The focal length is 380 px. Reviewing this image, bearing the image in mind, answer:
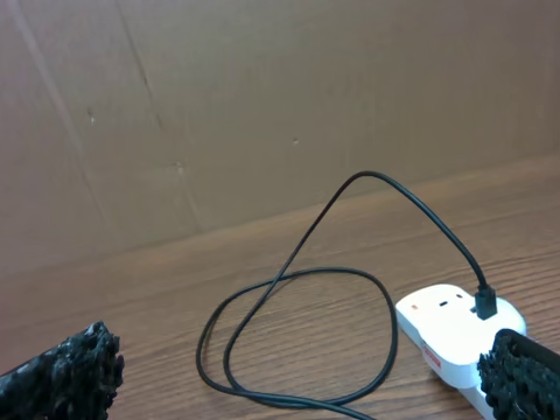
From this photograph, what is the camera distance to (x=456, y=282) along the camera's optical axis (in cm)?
37.6

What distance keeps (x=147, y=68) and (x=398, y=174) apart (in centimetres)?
42.0

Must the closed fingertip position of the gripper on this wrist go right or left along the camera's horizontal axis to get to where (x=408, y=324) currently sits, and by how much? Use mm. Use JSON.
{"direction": "right", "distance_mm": 104}

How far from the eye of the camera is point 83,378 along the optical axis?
3.24 inches

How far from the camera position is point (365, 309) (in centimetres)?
37.8

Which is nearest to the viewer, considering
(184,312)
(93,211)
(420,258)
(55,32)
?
(420,258)

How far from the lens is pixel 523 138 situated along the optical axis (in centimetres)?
59.2

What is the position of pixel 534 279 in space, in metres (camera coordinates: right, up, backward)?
(0.248, -0.068, -0.348)

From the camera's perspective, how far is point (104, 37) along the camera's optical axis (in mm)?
552

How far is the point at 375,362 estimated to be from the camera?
317 mm

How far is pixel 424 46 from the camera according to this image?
1.778 ft

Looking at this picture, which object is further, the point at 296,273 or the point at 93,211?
the point at 93,211

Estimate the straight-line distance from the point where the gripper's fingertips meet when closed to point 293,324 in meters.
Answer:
0.305

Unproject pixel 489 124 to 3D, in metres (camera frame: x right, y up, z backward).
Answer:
(0.338, 0.139, -0.584)

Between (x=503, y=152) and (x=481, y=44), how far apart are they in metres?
0.178

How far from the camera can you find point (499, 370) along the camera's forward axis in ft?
0.285

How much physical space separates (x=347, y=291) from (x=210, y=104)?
35.0 cm

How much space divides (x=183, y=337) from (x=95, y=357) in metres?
0.352

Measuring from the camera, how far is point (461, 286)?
370 mm

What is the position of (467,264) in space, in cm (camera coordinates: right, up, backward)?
(20.4, -5.9, -39.7)

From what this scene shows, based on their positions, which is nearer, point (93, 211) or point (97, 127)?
point (97, 127)

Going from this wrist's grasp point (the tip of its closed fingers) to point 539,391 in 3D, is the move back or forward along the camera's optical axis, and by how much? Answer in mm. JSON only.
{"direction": "back", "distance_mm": 23}

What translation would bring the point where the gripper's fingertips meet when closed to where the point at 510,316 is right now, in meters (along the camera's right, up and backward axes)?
(0.152, -0.039, -0.153)

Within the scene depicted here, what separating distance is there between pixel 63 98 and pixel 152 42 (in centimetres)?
16.1

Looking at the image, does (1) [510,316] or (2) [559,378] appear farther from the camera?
(1) [510,316]

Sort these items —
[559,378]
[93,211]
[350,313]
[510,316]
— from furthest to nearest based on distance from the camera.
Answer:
[93,211] > [350,313] > [510,316] > [559,378]

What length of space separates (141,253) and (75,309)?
0.137 metres
